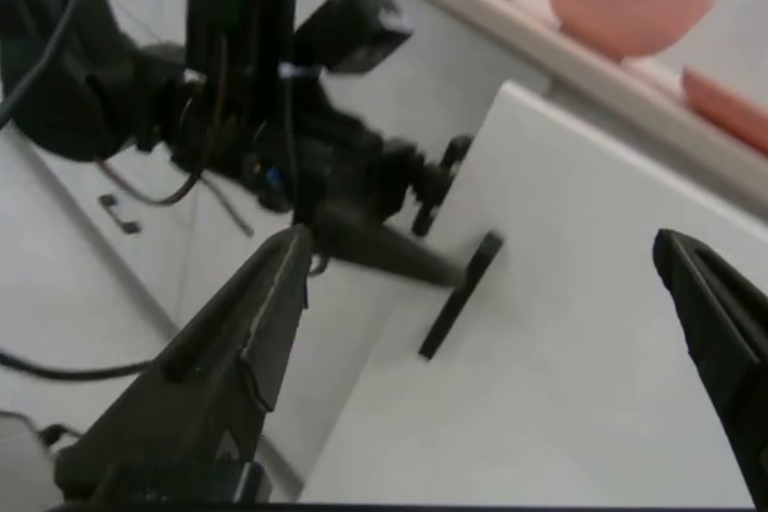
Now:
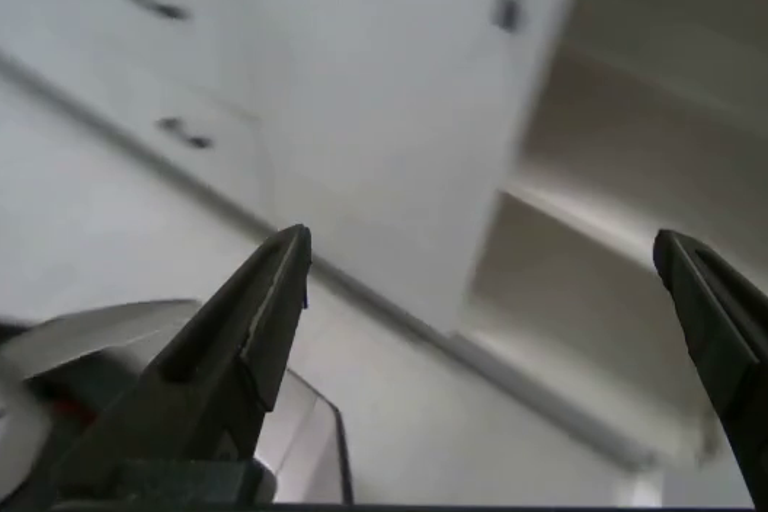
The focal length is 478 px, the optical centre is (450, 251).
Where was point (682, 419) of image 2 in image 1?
out of view
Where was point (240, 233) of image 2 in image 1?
[143, 328]
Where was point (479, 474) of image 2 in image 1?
out of view
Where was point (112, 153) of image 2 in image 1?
[42, 214]
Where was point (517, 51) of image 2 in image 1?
hidden
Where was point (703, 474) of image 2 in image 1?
out of view
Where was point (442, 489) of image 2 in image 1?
out of view
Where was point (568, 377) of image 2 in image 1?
out of view
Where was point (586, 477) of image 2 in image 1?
out of view
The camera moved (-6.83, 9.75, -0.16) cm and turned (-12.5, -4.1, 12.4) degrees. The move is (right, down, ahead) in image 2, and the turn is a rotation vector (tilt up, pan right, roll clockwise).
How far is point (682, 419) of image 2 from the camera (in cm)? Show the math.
Same point in image 1: out of view, so can't triangulate
Depth ≈ 70.4 cm
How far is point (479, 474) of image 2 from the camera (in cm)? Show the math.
Same point in image 1: out of view, so can't triangulate
Depth ≈ 71.0 cm
